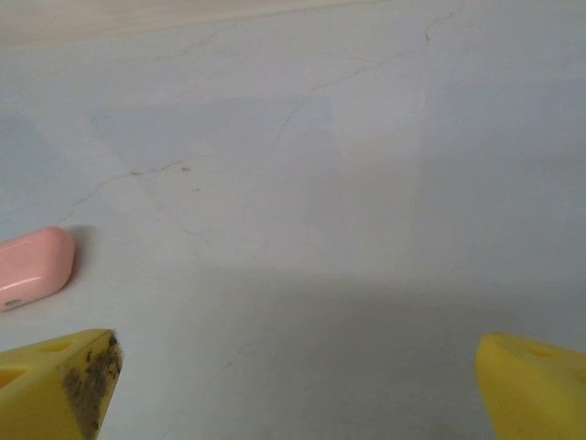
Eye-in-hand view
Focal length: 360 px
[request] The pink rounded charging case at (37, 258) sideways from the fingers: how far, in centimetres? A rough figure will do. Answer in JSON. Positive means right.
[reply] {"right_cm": -14}
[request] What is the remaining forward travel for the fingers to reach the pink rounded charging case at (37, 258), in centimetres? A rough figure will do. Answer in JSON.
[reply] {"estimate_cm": 10}
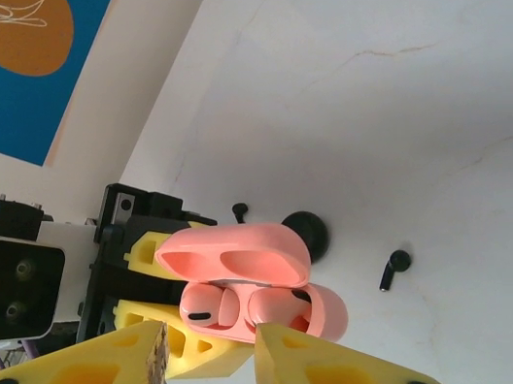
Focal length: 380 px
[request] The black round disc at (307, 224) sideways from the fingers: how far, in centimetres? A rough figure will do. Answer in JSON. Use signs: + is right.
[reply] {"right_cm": 8}
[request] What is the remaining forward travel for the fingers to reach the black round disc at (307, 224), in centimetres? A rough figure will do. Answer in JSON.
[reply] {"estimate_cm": 21}
